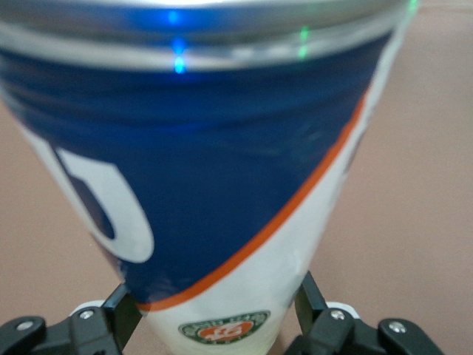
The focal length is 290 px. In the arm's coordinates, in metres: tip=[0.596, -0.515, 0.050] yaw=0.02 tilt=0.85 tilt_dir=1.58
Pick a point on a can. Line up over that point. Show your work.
Can: pixel (197, 126)
Spot straight below the gripper: (220, 289)
Gap right in the picture: about -0.004 m
Gap up in the picture: about 0.018 m
Picture right, in the arm's axes = (cos(yaw), sin(yaw)) = (cos(0.02), sin(0.02)) = (1.000, 0.020)
Picture up, in the arm's axes = (-sin(yaw), cos(yaw)) = (-0.020, 1.000)
Move = gap right * picture right + gap up * picture up = -0.004 * (1.000, 0.020) + 0.018 * (-0.020, 1.000) = (-0.004, 0.018) m
Target = tip + move = (0.596, -0.515) + (-0.004, 0.018) = (0.592, -0.497) m
Length of the move = sqrt((-0.004)^2 + 0.018^2) = 0.018 m
Lined up before moving (within 0.02 m)? 0.018 < 0.02, so yes
